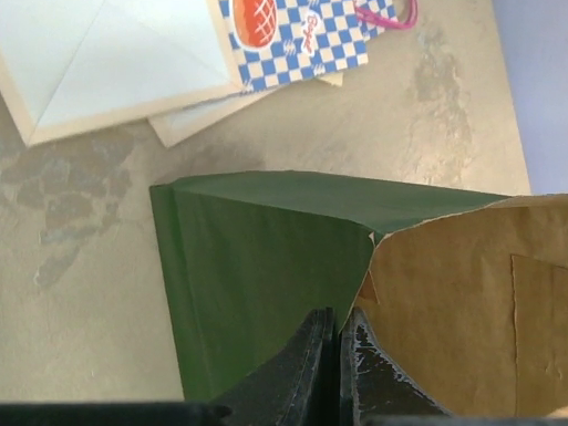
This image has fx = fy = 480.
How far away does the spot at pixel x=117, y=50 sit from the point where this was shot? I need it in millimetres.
Its depth is about 342 millimetres.
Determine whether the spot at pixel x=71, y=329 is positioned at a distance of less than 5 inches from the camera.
No
